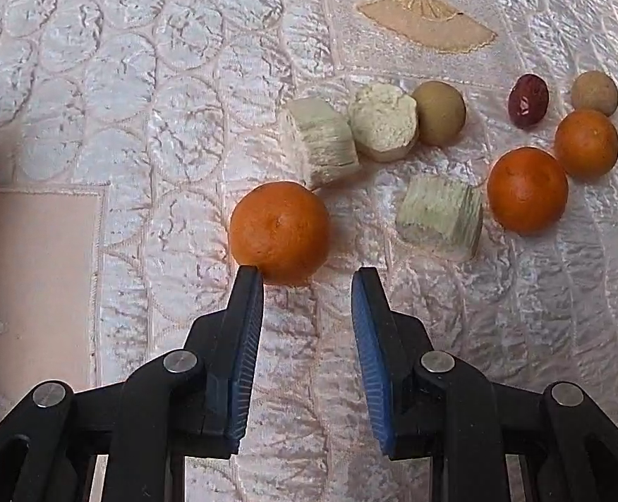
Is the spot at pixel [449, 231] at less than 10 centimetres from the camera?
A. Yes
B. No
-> B. No
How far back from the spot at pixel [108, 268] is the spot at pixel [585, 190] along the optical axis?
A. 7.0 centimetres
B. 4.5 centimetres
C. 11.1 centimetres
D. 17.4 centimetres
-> B. 4.5 centimetres
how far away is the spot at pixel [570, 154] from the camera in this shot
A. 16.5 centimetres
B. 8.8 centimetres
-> A. 16.5 centimetres
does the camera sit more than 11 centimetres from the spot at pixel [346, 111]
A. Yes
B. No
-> A. Yes
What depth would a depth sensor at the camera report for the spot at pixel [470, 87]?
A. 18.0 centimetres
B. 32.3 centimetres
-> A. 18.0 centimetres
